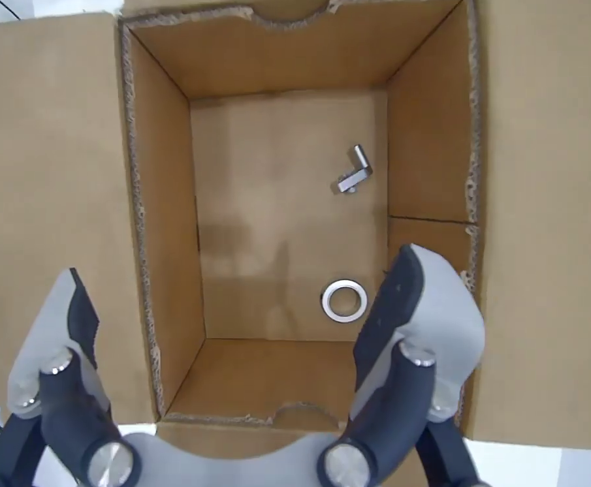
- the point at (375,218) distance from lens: 36.9 cm
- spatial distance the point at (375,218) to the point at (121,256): 27.1 cm
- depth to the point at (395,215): 34.8 cm
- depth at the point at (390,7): 21.4 cm
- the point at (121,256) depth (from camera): 20.5 cm
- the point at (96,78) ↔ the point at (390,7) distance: 20.3 cm
